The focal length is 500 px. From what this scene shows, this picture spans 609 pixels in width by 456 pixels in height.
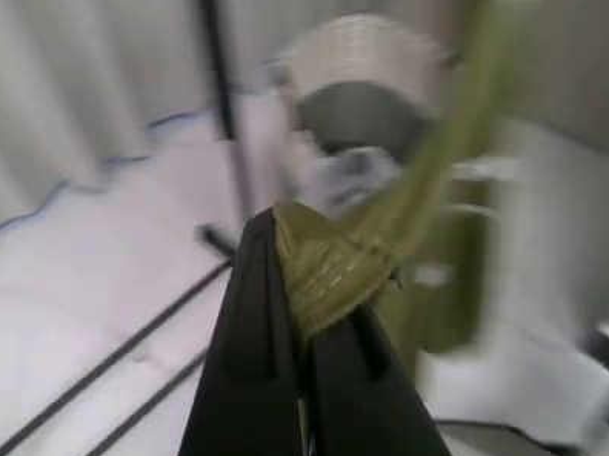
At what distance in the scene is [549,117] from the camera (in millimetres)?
1473

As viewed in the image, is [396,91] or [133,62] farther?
[133,62]

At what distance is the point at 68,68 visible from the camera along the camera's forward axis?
1151mm

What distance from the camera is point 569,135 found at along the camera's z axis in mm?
1466

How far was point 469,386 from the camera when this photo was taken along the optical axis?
1023 mm

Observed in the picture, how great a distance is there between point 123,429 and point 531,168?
47.15 inches

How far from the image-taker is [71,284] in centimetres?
117.1

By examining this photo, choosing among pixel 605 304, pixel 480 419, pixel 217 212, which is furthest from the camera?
pixel 217 212

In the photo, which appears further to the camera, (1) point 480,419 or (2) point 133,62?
(2) point 133,62

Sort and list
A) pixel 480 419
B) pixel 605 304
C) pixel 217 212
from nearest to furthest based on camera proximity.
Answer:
pixel 480 419 < pixel 605 304 < pixel 217 212

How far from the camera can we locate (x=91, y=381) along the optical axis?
3.320 feet

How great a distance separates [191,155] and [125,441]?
0.817 meters

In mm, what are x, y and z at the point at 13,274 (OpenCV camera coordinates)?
(-750, 119, 1192)

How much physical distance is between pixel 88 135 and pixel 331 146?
0.639 meters

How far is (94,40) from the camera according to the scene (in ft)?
3.752

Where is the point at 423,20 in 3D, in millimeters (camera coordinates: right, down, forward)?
(353, -625, 1556)

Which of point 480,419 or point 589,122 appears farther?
point 589,122

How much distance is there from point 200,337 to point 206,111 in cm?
77.6

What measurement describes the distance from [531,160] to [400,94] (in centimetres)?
51.7

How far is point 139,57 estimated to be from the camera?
1.304m

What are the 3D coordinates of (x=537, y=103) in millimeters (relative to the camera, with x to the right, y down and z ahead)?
(642, -347, 1474)

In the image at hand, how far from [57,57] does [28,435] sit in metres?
0.848

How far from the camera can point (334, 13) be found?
174.5 centimetres
